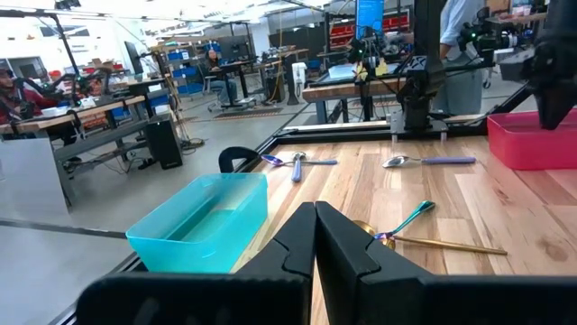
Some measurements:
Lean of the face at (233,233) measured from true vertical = 4°
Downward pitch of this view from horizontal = 22°
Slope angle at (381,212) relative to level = 0°
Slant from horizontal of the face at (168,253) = 87°
